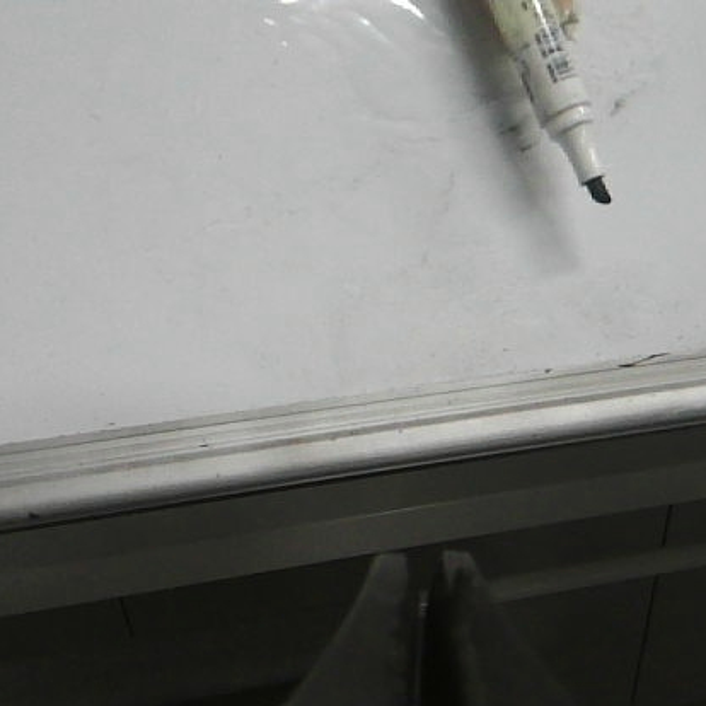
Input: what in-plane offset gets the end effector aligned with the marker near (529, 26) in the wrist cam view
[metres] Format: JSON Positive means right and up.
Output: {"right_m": 0.031, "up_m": 0.080}
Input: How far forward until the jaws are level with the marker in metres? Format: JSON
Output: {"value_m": 0.147}
